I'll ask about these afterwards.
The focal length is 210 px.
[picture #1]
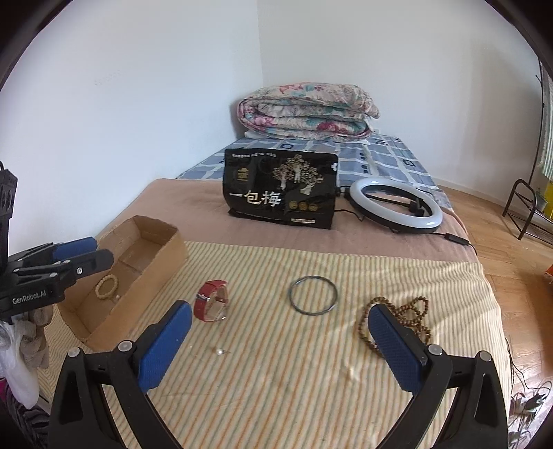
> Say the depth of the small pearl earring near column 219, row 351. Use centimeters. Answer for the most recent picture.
Around 23.4 cm
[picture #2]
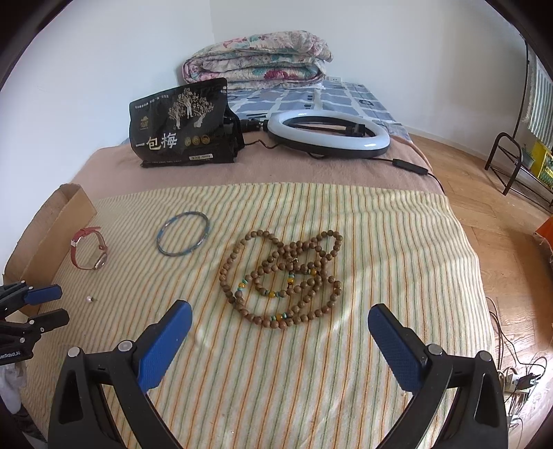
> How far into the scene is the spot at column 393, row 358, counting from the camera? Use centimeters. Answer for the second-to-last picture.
Around 7.2 cm
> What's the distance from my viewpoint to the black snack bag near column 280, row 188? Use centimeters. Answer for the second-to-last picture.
Around 41.0 cm
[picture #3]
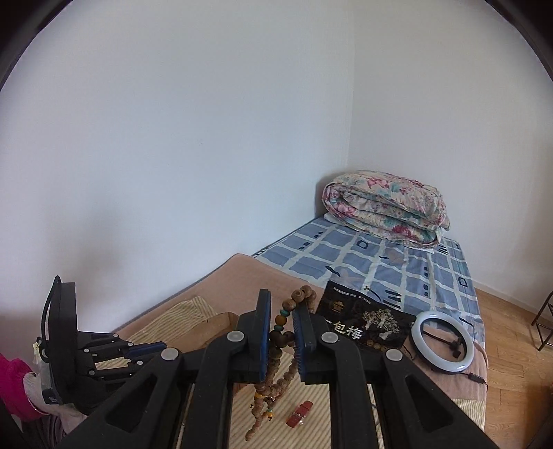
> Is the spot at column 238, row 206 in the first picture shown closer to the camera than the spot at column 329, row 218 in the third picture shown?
Yes
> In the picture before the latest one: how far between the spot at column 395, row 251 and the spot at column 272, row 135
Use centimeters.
Around 29.2 cm
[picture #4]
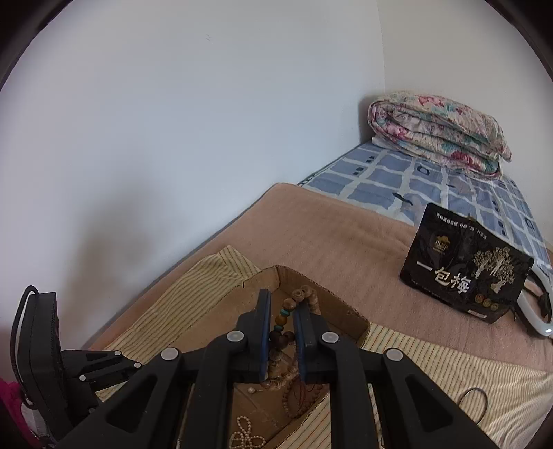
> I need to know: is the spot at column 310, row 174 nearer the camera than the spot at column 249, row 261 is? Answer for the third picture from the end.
No
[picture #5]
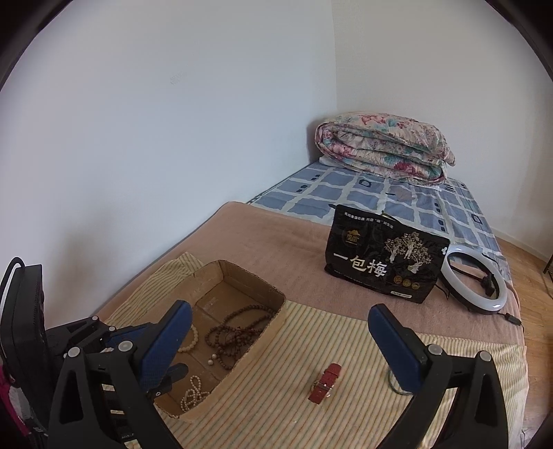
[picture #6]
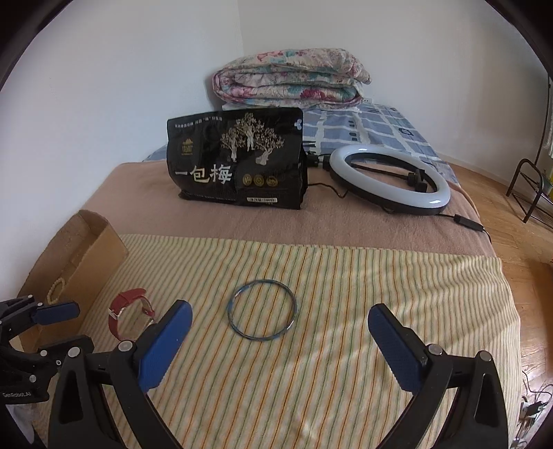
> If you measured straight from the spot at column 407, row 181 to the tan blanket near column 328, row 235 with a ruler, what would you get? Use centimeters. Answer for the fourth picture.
Around 42.5 cm
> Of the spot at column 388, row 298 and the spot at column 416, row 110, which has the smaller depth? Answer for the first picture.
The spot at column 388, row 298
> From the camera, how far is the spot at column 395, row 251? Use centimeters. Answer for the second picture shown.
Around 19.7 cm
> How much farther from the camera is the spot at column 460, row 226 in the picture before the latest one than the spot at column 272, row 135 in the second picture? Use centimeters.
23.2 cm
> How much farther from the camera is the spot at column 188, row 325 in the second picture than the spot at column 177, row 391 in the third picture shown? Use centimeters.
4.9 cm
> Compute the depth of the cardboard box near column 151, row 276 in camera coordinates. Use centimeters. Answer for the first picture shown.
Around 28.6 cm
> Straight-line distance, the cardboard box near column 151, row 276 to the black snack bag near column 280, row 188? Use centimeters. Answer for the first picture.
Around 28.4 cm
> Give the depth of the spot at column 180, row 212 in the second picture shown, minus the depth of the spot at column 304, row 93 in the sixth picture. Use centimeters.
-54.4 cm
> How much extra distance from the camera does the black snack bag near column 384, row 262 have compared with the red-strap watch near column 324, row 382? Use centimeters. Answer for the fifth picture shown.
Around 15.0 cm
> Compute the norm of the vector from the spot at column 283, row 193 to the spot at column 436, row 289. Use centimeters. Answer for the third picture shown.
Around 79.6 cm
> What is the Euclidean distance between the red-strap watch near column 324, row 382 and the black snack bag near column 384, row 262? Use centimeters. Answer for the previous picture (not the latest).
Around 24.7 cm
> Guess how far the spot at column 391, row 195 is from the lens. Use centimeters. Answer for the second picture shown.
Around 25.1 cm
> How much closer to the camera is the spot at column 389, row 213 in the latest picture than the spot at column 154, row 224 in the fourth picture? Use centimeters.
6.3 cm
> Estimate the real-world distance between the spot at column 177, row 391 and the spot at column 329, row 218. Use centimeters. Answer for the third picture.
Around 123.7 cm
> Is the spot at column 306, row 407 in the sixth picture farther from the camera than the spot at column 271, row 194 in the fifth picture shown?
No
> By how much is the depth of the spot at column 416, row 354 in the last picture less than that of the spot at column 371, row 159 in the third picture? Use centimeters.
132.3 cm
